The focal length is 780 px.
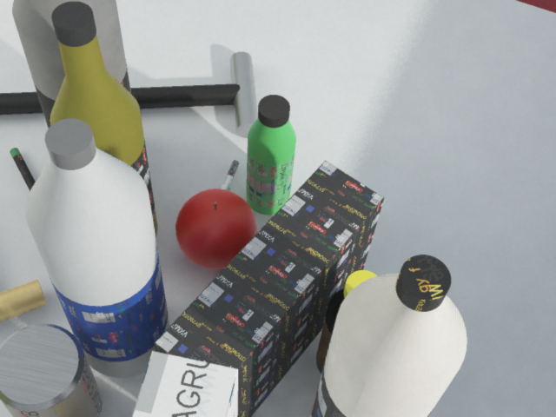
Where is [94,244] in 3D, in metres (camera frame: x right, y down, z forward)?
(-0.126, 0.025, 0.537)

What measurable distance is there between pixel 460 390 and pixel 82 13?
18.90 inches

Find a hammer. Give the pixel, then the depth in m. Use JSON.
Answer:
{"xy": [175, 95], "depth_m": 0.896}

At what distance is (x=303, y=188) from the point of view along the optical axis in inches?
26.23

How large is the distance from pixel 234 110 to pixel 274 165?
0.16m

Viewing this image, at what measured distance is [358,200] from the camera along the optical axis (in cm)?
66.3

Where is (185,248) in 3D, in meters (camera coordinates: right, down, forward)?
(-0.090, 0.039, 0.762)

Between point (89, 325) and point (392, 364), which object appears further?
point (89, 325)

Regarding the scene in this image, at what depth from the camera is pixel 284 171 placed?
2.563ft

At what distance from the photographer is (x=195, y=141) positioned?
2.924 feet

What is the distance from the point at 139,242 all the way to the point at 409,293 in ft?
0.70

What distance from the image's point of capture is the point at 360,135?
907 millimetres

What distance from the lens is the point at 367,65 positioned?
38.11 inches

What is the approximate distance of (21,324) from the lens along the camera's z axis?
0.76 metres

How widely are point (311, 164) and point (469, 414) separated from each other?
31.8 centimetres

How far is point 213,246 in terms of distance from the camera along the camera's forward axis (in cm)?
74.8

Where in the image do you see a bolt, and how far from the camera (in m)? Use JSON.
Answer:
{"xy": [229, 175], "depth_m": 0.855}

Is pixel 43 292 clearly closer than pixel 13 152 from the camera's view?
Yes

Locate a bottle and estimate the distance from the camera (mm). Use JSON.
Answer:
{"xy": [99, 249], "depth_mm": 540}
